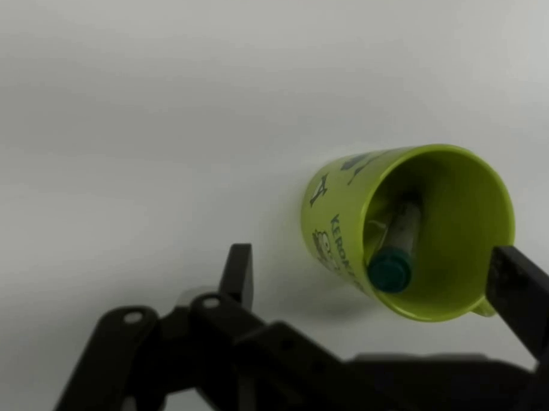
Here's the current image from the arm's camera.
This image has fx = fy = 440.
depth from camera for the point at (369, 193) It's about 18.5cm away.
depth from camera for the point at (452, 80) It's about 29.6cm away.
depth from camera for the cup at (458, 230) It's about 22.5cm away.
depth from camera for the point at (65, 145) It's about 24.8cm away.
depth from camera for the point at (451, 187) It's about 22.6cm away.
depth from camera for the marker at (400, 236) It's about 19.7cm away.
